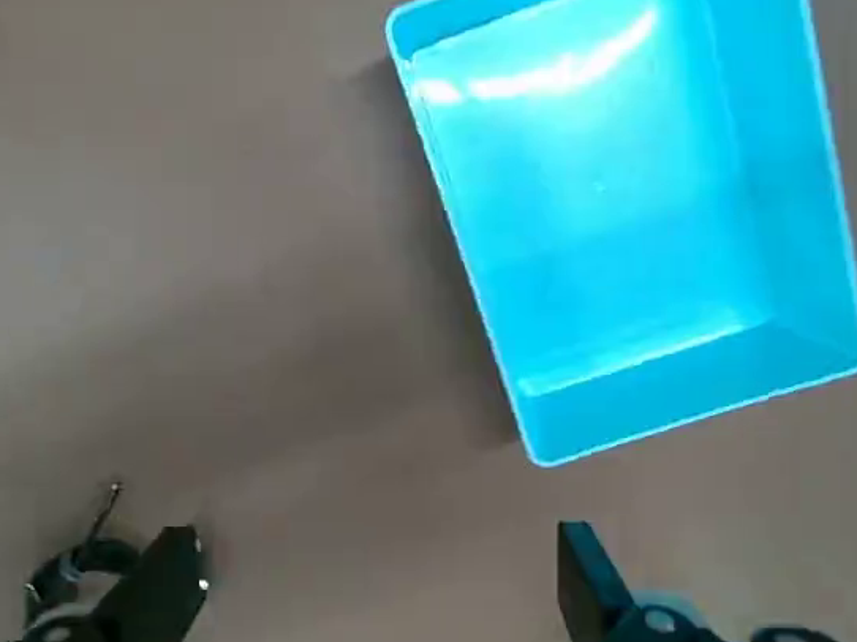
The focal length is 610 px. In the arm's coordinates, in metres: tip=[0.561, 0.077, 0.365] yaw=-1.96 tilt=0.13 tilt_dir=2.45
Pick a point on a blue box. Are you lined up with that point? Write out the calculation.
Blue box: pixel (615, 94)
Spot straight below the gripper: (423, 279)
Error right in the image ≈ 0.146 m
Error up in the image ≈ 0.141 m
Image right, in the arm's axes = (cos(yaw), sin(yaw)) = (cos(-1.96), sin(-1.96)) = (-0.379, -0.925)
Image up, in the arm's axes = (-sin(yaw), cos(yaw)) = (0.925, -0.379)
Move = error right * image right + error up * image up = 0.146 * (-0.379, -0.925) + 0.141 * (0.925, -0.379) = (0.075, -0.188) m
Target = tip + move = (0.561, 0.077) + (0.075, -0.188) = (0.636, -0.111) m
Distance to move = sqrt(0.075^2 + (-0.188)^2) = 0.202 m
Lined up (within 0.02 m)? 0.202 >= 0.02, so no
